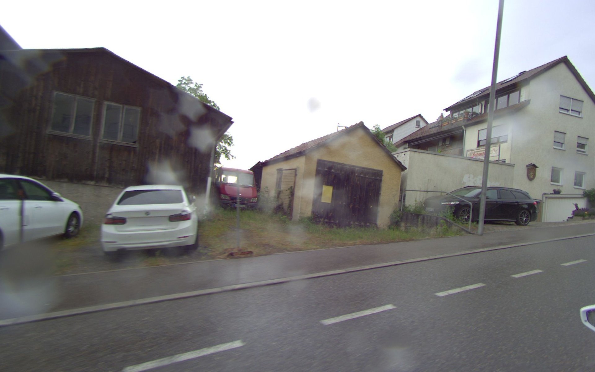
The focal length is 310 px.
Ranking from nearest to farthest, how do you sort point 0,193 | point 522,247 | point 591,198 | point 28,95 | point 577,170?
1. point 0,193
2. point 522,247
3. point 28,95
4. point 591,198
5. point 577,170

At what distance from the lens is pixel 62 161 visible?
9.20 metres

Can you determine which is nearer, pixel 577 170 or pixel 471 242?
pixel 471 242

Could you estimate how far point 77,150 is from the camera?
9.37m

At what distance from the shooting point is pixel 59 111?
13.1 meters

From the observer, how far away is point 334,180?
474 inches

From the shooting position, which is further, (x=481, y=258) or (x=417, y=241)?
(x=417, y=241)

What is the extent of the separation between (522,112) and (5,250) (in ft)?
93.2

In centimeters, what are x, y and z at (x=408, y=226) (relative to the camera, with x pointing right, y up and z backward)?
(436, -148, -1226)

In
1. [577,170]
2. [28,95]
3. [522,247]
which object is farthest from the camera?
[577,170]

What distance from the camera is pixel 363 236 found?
344 inches

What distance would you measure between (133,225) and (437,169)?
40.9 feet

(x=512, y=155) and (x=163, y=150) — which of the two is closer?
(x=163, y=150)

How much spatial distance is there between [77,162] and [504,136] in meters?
25.5

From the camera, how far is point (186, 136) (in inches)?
413

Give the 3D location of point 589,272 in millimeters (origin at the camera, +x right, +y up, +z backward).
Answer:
(5427, -1511, -5714)

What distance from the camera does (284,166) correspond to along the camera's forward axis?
13153mm

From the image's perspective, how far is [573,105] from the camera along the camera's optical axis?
78.5 feet

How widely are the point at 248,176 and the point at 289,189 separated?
4.56 m

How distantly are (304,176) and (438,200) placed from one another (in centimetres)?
533

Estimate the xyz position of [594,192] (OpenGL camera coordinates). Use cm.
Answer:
(1912, -23, -1979)

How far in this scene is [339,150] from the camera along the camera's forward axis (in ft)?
39.7

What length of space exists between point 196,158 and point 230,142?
115 feet
